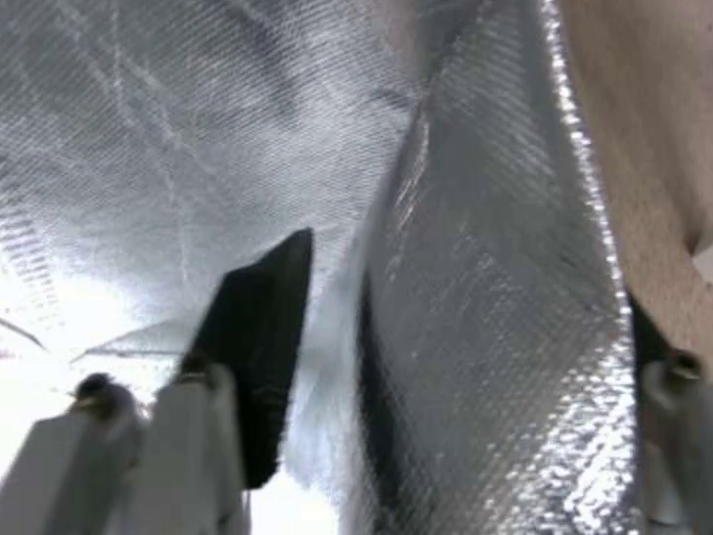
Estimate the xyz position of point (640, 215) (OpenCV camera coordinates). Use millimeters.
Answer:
(330, -45, 537)

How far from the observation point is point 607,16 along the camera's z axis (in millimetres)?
685

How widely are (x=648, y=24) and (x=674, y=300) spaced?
40.3 centimetres

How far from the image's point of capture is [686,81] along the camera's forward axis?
69.7 centimetres

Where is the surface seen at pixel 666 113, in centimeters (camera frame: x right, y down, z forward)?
(43.4, -16.1, 64.1)

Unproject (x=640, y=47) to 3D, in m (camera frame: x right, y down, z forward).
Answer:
(0.426, -0.248, 0.686)

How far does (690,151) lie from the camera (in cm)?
62.8

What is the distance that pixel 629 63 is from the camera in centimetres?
65.7

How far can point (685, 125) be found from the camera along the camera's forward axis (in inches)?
25.49

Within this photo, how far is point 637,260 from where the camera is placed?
505 millimetres

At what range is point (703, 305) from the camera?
51.3cm

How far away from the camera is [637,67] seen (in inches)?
26.02

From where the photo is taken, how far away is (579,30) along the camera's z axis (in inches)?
25.27

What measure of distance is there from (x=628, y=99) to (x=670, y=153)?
7.6 centimetres
